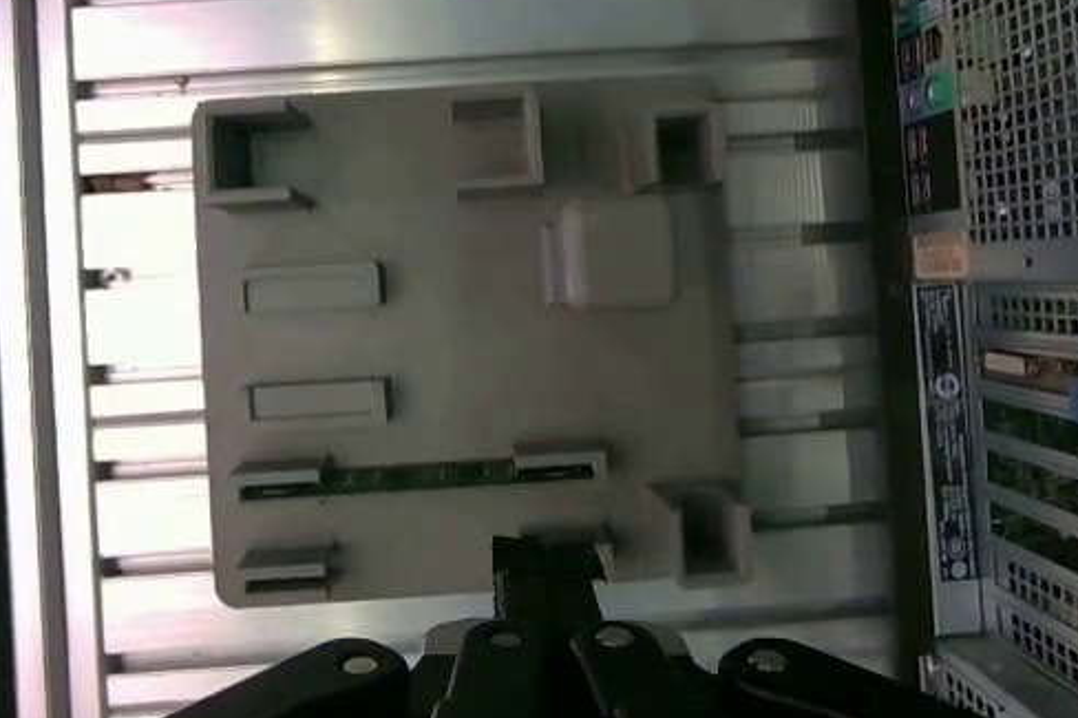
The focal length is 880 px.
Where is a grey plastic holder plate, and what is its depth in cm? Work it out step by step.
Location: (383, 330)
Edge pixels: (205, 355), (730, 329)
Size in pixels = √((730 - 205)² + (355 - 329)²) = 526 px
Real size ≈ 21.6 cm
Depth = focal length · real size / size in pixels = 880 · 21.6 / 526 = 36.1 cm
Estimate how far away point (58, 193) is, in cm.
36.3
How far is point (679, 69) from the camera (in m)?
0.371
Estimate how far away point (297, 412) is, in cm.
34.6
